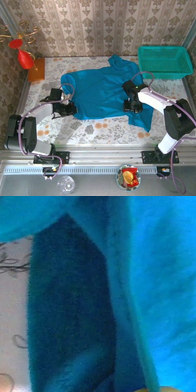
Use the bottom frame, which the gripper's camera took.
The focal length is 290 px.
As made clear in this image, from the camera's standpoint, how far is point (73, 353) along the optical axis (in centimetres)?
10.9

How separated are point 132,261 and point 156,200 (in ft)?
0.08

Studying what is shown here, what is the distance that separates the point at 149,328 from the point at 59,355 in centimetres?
3.5

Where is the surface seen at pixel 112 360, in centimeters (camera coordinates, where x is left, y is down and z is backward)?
(-0.6, 2.6, -11.2)

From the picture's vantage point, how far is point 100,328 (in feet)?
0.36

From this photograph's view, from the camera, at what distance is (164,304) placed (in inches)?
4.33

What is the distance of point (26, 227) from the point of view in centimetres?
9.5

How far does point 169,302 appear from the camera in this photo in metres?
0.11

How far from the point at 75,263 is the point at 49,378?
1.66 inches

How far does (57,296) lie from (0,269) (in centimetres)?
2.0

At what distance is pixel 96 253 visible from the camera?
0.11m

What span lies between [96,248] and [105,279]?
11mm

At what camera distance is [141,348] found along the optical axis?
95 mm

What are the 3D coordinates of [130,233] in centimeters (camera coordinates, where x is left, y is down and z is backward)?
(-1.2, -2.1, -10.2)

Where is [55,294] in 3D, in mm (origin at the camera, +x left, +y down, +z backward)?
(14, 0, -107)

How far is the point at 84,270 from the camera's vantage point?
0.11m

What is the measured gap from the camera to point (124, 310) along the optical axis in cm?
10.0
